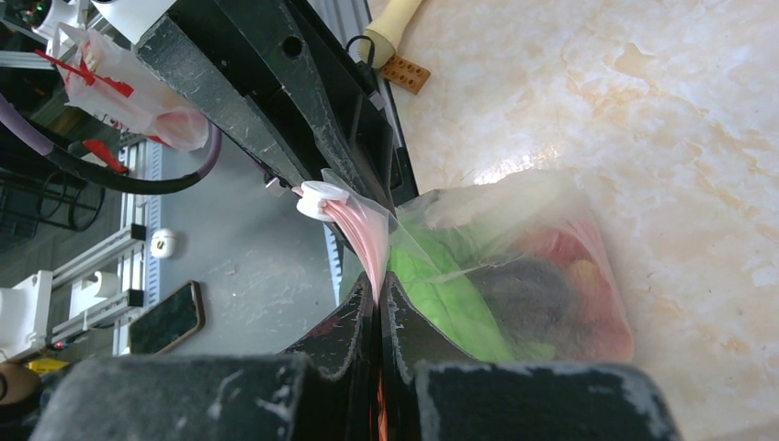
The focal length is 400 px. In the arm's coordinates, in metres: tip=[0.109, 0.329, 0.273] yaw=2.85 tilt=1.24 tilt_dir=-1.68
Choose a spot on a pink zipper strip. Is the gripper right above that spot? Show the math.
Pink zipper strip: at (363, 230)
Where the gripper would land: (506, 321)
Gap right in the picture ≈ 0.003 m
Gap up in the picture ≈ 0.014 m
Picture right, in the arm's axes = (cos(yaw), sin(yaw)) = (cos(2.85), sin(2.85)) = (-0.958, 0.287)
Picture up, in the arm's axes = (-sin(yaw), cos(yaw)) = (-0.287, -0.958)
Move = gap right × picture right + gap up × picture up = 0.003 × (-0.958, 0.287) + 0.014 × (-0.287, -0.958) = (-0.007, -0.013) m
New position = tip + move = (0.109, 0.329) + (-0.007, -0.013) = (0.102, 0.316) m
Distance to move = √((-0.007)² + (-0.013)²) = 0.015 m
Lined up (within 0.02 m)? 0.015 < 0.02, so yes
